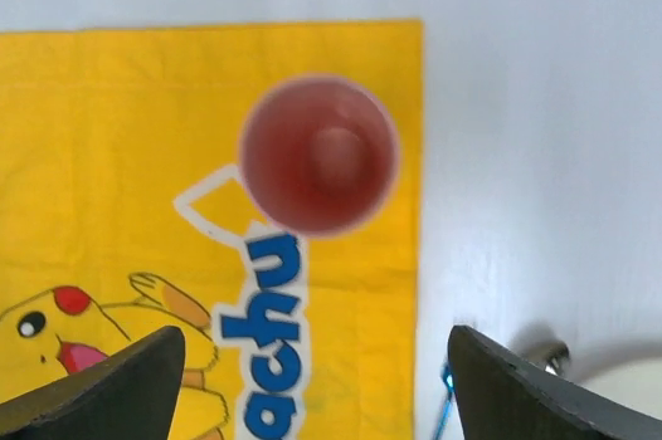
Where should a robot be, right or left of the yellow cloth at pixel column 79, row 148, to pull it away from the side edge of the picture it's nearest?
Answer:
right
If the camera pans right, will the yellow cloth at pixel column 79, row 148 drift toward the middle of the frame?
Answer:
no
